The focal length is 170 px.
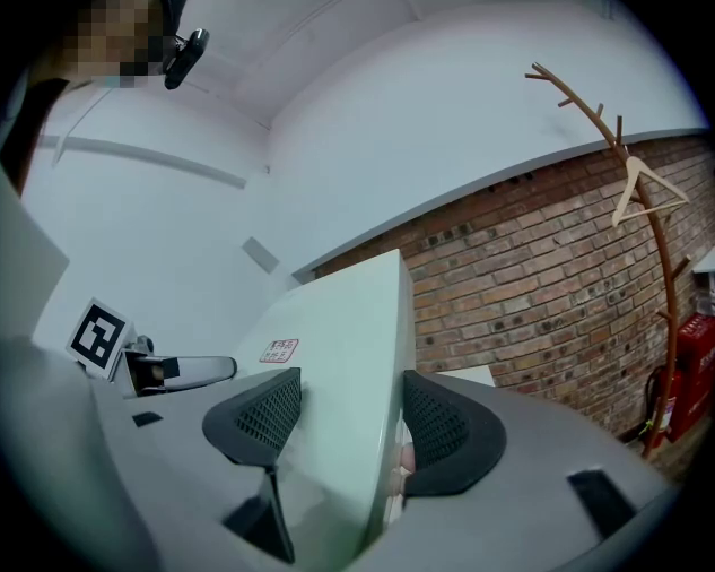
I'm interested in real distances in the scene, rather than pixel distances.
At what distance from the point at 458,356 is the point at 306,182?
1169mm

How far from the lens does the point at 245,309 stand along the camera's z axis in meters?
0.792

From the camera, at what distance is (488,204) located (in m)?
0.559

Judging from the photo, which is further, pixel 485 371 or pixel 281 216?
pixel 281 216

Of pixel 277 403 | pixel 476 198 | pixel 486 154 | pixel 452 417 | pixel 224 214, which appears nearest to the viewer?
pixel 452 417

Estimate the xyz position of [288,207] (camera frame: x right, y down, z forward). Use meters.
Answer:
(-0.426, -0.487, 0.956)

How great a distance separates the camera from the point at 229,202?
837mm

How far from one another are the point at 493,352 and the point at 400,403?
0.700 meters

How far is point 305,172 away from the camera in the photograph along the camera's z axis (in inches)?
34.92

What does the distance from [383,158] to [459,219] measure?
1.362ft

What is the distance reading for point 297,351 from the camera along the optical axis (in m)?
0.130

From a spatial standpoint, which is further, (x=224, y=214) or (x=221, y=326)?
(x=224, y=214)

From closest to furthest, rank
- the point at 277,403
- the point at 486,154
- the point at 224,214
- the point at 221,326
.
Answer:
the point at 277,403 < the point at 486,154 < the point at 221,326 < the point at 224,214

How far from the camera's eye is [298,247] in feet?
2.946

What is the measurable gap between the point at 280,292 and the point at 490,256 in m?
1.017

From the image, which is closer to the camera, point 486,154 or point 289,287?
point 486,154

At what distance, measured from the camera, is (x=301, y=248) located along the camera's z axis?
2.918 ft

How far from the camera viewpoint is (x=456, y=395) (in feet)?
0.213

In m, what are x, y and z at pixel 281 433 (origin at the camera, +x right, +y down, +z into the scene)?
(-0.044, 0.087, 0.077)

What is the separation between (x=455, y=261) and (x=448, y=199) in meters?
0.247

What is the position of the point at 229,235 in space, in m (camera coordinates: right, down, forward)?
(-0.721, -0.283, 0.808)

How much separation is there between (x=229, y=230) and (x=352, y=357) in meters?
1.076

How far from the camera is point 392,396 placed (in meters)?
0.090
